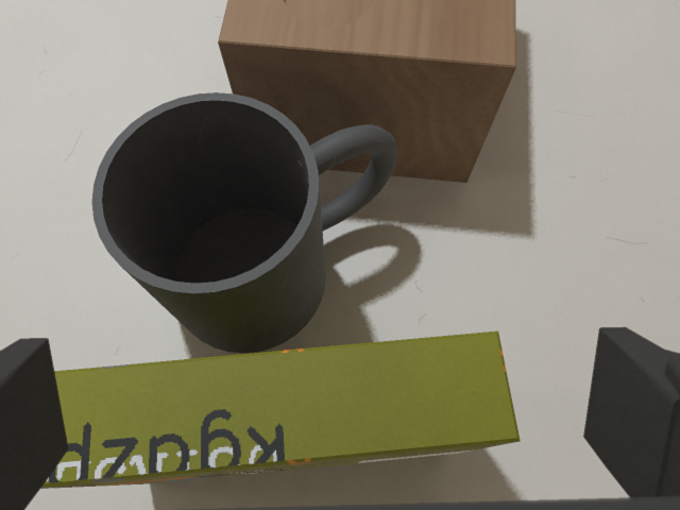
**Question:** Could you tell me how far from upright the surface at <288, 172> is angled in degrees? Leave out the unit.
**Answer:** 0

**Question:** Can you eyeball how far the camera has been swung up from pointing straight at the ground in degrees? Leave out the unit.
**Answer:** 22

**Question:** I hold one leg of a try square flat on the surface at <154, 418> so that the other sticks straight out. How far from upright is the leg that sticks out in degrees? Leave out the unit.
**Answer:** 0

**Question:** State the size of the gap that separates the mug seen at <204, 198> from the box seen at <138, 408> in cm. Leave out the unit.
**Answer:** 2.0

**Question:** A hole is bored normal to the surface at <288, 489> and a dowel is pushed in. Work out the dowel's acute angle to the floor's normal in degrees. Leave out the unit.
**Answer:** 0

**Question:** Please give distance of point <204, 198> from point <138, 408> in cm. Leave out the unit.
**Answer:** 11.6

